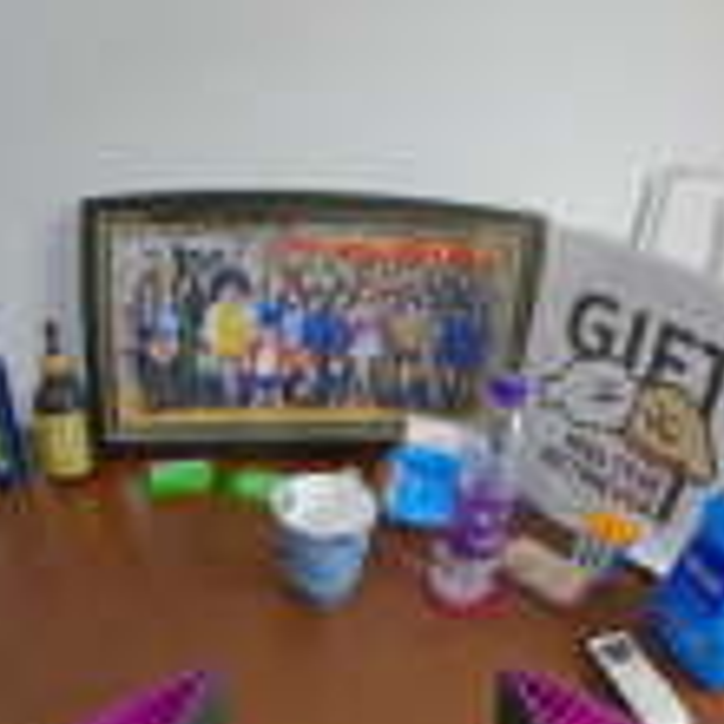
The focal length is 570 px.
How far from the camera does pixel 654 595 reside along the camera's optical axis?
0.531m

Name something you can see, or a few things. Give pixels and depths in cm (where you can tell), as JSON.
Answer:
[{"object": "small light-blue cup", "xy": [325, 536], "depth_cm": 45.7}, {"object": "brown wooden table", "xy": [286, 714], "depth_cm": 39.5}, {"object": "white remote", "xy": [641, 681], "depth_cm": 42.0}, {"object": "clear plastic water bottle", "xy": [477, 490]}]

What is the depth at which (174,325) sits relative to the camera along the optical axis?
0.710 m

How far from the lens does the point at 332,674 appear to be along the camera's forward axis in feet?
1.440

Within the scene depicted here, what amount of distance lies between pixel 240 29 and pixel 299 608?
2.266 feet

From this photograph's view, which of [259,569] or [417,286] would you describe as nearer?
[259,569]

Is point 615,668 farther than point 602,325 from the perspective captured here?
No

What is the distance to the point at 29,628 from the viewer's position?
0.436m

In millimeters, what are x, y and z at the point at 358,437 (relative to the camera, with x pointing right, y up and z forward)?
(-5, -101, 774)

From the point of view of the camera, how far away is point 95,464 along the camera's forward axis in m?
0.708

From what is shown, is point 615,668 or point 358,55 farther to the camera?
point 358,55

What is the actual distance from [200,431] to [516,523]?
1.393ft

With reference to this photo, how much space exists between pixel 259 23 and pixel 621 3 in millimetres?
530

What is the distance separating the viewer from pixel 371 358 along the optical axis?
76.3 cm

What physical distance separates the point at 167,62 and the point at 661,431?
73.8cm

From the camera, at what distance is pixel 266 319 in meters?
0.727

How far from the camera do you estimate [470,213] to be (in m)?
0.723

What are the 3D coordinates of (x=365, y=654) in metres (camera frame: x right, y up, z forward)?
(0.003, -0.258, 0.464)
